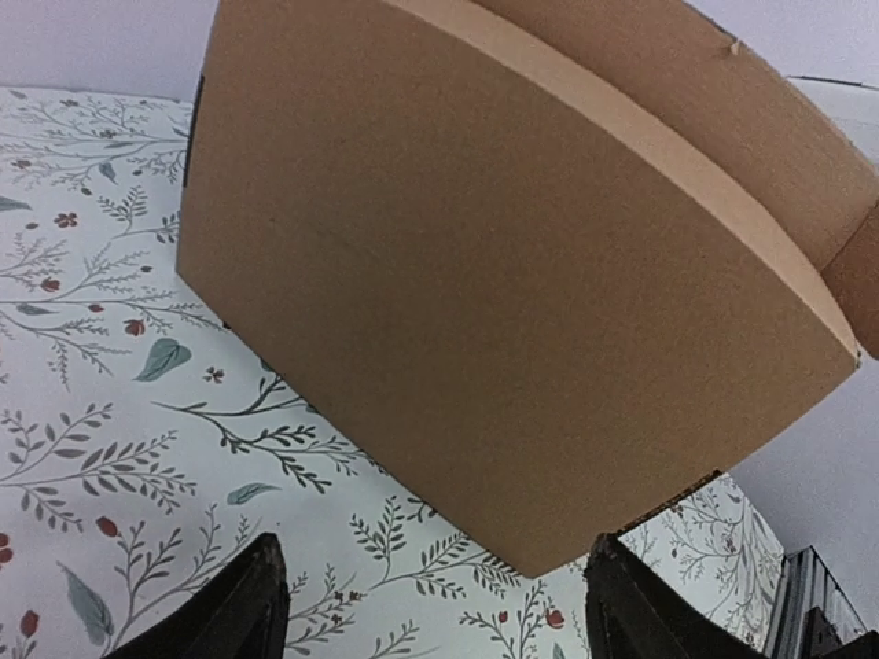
hand-cam up/down offset from the tool axis to the box at (526, 288): 0.04 m up
the box at (526, 288) horizontal side vs hand: Right
forward gap from fingertips along the approach axis to the box at (526, 288): 0.07 m
